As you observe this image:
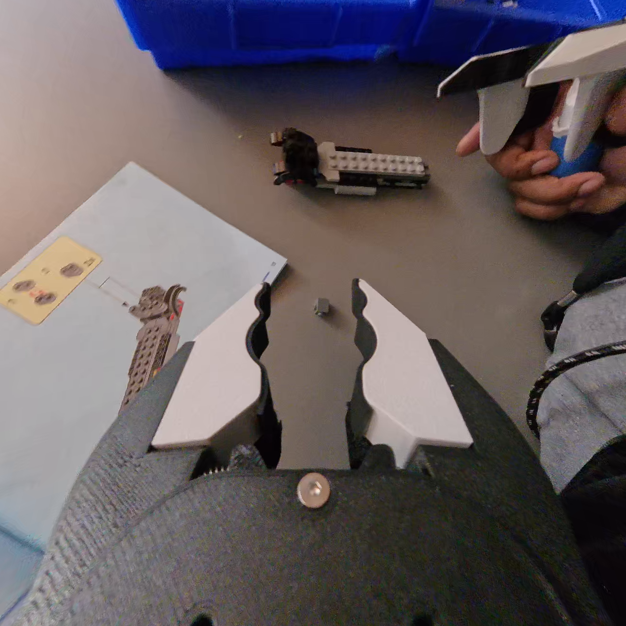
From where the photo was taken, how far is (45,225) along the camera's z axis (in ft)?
0.528

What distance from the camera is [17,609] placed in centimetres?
10.4

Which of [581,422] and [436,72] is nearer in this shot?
[581,422]

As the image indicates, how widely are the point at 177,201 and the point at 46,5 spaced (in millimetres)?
181

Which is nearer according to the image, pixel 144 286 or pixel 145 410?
pixel 145 410

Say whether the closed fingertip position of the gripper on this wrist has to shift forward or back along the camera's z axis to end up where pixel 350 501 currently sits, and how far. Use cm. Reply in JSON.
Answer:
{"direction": "back", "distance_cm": 10.4}

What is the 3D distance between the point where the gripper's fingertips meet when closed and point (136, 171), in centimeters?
14.7

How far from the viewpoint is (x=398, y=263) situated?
0.207m

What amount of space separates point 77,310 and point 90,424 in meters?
0.065

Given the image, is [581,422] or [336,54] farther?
[336,54]

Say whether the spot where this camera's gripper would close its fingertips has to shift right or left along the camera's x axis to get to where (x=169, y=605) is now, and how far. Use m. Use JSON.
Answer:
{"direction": "left", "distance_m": 0.021}

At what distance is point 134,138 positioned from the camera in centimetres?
18.5

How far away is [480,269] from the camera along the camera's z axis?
0.728 feet

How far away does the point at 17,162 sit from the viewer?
16.5 cm

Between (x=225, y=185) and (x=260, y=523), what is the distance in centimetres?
20.3

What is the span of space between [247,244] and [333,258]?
6.3 centimetres

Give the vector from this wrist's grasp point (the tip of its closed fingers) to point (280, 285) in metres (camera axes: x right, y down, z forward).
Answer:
(-0.023, -0.003, 0.032)

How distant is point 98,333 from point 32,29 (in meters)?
0.228

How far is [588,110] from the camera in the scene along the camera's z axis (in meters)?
0.144

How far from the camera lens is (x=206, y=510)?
4.8 centimetres

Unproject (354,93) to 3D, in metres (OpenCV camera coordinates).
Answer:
(0.037, -0.198, 0.236)

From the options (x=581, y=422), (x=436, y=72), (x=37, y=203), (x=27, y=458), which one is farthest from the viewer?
(x=436, y=72)

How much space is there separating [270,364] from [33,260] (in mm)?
151

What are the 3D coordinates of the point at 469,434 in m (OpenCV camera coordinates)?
(0.038, 0.030, 0.064)

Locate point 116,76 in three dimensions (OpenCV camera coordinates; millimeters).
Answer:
(-144, -173, 192)

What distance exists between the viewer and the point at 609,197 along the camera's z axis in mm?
211

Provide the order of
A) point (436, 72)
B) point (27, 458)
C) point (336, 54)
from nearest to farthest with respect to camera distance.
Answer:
point (27, 458)
point (336, 54)
point (436, 72)
